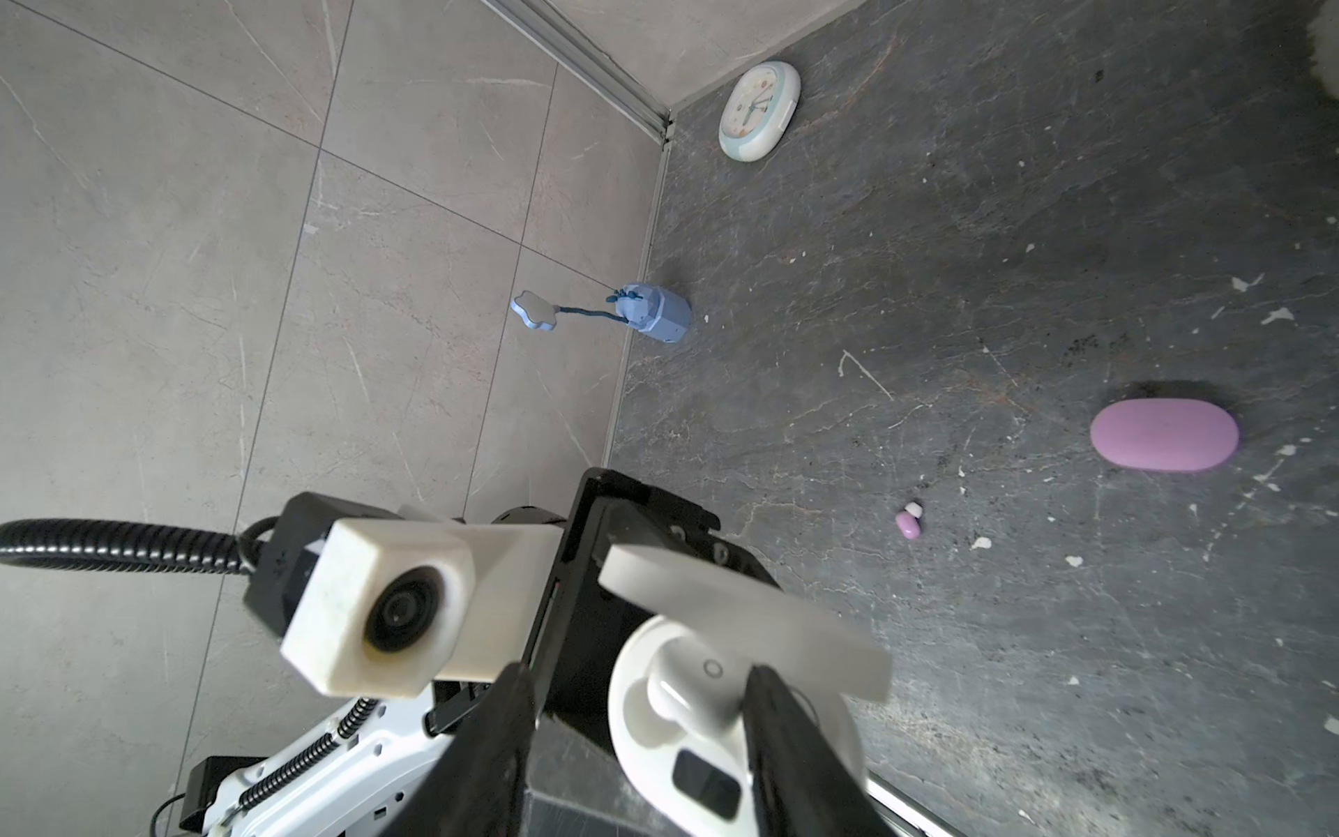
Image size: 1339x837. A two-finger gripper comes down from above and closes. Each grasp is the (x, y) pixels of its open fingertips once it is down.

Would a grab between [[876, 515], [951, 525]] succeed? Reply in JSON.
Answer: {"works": true}

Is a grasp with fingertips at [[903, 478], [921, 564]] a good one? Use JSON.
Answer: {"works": true}

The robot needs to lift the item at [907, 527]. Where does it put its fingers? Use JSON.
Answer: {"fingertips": [[890, 517], [935, 524]]}

